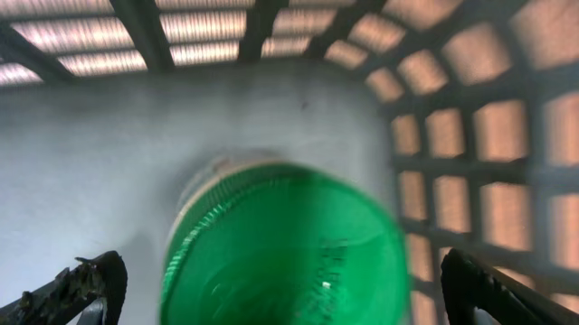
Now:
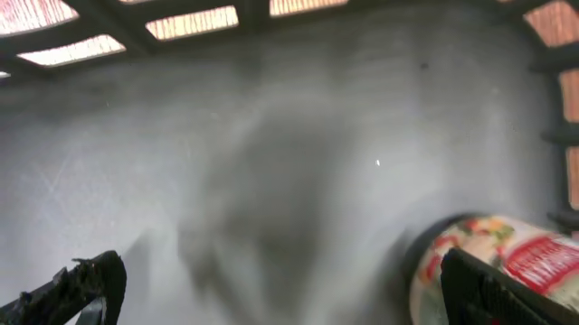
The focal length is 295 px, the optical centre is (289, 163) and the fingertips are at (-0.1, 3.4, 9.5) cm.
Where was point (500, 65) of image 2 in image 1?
[355, 110]
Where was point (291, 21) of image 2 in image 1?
[194, 68]
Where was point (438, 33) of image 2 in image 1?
[312, 84]
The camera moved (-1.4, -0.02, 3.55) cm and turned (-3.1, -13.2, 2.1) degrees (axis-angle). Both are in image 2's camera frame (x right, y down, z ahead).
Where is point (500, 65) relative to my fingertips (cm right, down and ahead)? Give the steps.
Match in image 1: (355, 110)
Lens distortion: small
With the camera's turn undone = (355, 110) rotated by (3.1, 13.2, -2.1) degrees = (430, 84)
Shift in x = 430 - 500 = -70 px
Pixels from centre = 430 - 289 = 141 px
Depth = (focal length * move right - pixels from centre * move ahead) / shift = (295 * (-1.4) - 141 * 3.55) / (-70) = (-413 - 500.55) / (-70) = -913.55 / (-70) = 13.1 cm
Right of the camera = (x - centre x) * depth / focal length = (500 - 289) * 13.1 / 295 = 9.4 cm
Down from the camera = (y - centre y) * depth / focal length = (65 - 163) * 13.1 / 295 = -4.4 cm
Offset = (right, down, depth) - fingertips = (9.4, -4.4, 13.1) - (-0.1, 3.4, 9.5) = (9.5, -7.8, 3.6) cm
Would closing now pinch that exact spot? no
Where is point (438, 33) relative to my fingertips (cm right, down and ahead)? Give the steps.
Match in image 1: (312, 84)
Lens distortion: small
With the camera's turn undone = (312, 84) rotated by (3.1, 13.2, -2.1) degrees = (380, 60)
Shift in x = 380 - 438 = -58 px
Pixels from centre = 380 - 289 = 91 px
Depth = (focal length * move right - pixels from centre * move ahead) / shift = (295 * (-1.4) - 91 * 3.55) / (-58) = (-413 - 323.05) / (-58) = -736.05 / (-58) = 12.7 cm
Right of the camera = (x - centre x) * depth / focal length = (438 - 289) * 12.7 / 295 = 6.4 cm
Down from the camera = (y - centre y) * depth / focal length = (33 - 163) * 12.7 / 295 = -5.6 cm
Offset = (right, down, depth) - fingertips = (6.4, -5.6, 12.7) - (-0.1, 3.4, 9.5) = (6.5, -9.0, 3.2) cm
Would closing now pinch that exact spot? no
